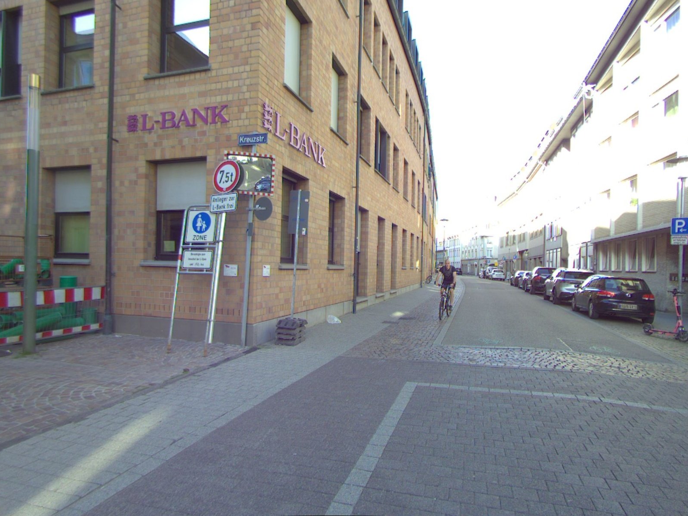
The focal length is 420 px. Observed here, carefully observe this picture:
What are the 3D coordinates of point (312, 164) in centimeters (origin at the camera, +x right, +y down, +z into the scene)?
(-81, -230, 1082)

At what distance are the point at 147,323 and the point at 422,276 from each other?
2987 cm

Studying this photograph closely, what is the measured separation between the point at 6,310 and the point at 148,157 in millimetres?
3772

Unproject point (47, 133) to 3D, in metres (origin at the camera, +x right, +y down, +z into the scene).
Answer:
(-6.74, -2.73, 9.50)

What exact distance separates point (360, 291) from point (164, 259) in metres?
8.88

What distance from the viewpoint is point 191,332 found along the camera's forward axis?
8.11 m

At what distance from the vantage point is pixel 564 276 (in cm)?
1890

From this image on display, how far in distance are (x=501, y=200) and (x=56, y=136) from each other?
69648 mm

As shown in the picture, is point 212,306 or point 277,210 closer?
point 212,306

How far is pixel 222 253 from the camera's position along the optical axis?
8.07 meters

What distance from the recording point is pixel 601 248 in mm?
24628

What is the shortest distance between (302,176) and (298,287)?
2.60 meters

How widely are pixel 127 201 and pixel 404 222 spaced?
57.8ft

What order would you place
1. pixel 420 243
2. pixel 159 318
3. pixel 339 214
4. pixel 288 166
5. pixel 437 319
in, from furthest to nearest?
pixel 420 243, pixel 339 214, pixel 437 319, pixel 288 166, pixel 159 318

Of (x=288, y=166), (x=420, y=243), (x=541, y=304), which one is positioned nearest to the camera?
(x=288, y=166)

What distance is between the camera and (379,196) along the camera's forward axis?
1812 centimetres

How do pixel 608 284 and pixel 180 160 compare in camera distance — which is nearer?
pixel 180 160

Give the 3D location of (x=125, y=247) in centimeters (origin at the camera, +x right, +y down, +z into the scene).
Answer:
(-457, -22, 876)

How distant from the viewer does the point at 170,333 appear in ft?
26.7

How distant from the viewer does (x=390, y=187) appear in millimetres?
20655

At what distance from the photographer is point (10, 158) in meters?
9.87

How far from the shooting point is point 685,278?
17.1 metres

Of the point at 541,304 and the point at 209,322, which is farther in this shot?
the point at 541,304
